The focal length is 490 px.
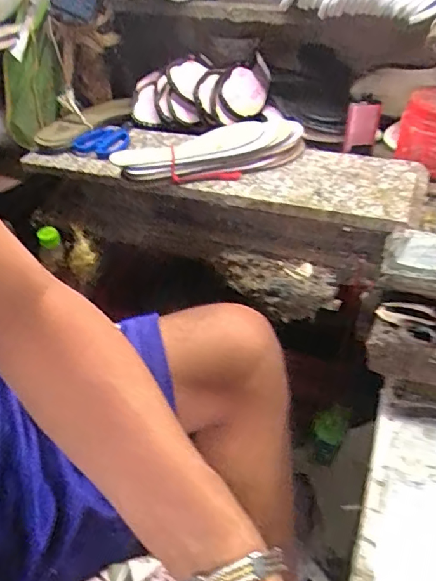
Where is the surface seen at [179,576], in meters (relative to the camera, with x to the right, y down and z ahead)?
(-0.023, 0.171, 0.311)

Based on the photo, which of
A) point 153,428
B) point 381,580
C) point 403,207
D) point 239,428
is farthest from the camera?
point 403,207

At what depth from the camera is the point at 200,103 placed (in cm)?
76.3

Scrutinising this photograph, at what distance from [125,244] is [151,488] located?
49.8cm

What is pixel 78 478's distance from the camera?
0.468 metres

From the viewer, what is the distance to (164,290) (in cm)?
77.0

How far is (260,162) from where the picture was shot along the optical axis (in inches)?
26.62

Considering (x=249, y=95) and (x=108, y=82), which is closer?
(x=249, y=95)

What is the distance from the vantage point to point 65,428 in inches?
13.77

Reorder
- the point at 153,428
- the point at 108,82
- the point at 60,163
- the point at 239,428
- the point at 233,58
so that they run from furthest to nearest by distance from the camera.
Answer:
1. the point at 233,58
2. the point at 108,82
3. the point at 60,163
4. the point at 239,428
5. the point at 153,428

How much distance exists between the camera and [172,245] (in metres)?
0.719

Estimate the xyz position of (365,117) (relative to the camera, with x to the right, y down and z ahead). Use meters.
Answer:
(0.217, -0.253, 0.706)

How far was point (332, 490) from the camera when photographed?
91.2cm

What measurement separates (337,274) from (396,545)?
0.303m

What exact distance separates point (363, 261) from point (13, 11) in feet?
2.301

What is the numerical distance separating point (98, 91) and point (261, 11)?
328 millimetres

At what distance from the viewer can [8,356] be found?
356 millimetres

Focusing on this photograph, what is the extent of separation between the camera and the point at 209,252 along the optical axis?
2.283 ft

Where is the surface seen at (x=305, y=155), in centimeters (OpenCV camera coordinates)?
(12.7, -19.6, 70.4)

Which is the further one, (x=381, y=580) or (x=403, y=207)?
(x=403, y=207)

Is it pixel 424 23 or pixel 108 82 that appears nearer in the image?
pixel 424 23

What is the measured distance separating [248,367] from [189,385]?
6.4 centimetres

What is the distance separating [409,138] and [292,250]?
0.761 ft
